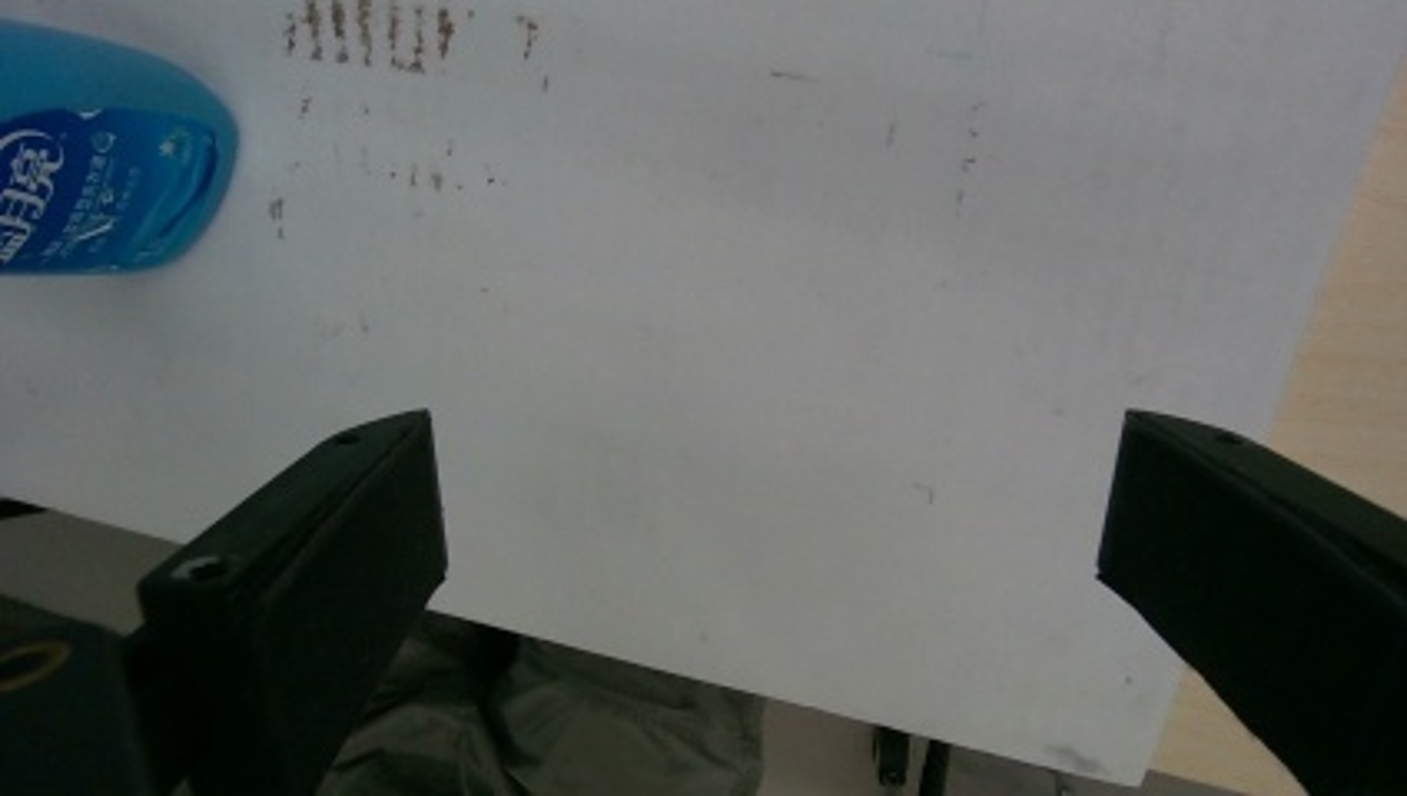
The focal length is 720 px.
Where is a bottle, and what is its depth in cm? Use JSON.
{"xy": [104, 170], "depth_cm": 24.2}
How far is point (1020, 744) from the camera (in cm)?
27.8
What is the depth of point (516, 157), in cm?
27.0
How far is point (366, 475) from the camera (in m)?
0.08
